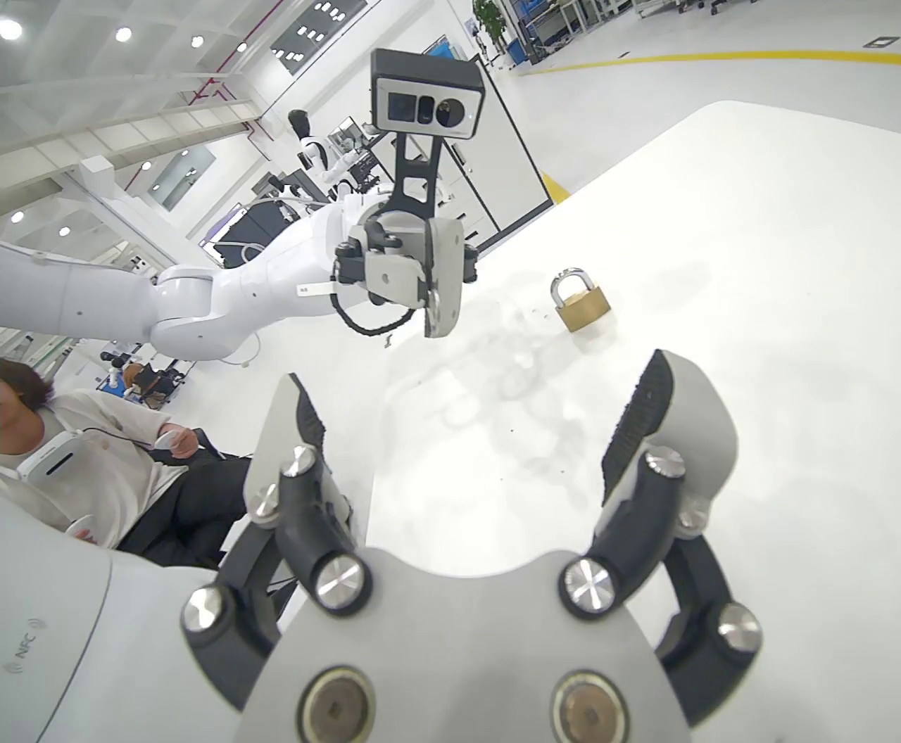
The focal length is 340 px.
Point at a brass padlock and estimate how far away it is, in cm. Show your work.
Position in the image: (584, 309)
Opposite edges: (556, 310), (596, 285)
Size in the image = sqrt((596 - 556)**2 + (310 - 285)**2) = 47 px
True size ~ 4.3 cm
Distance from the camera = focal length * true size / size in the image = 340 * 4.3 / 47 = 31.1 cm
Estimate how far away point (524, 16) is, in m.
4.607
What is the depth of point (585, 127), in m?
2.528
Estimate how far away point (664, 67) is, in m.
2.451
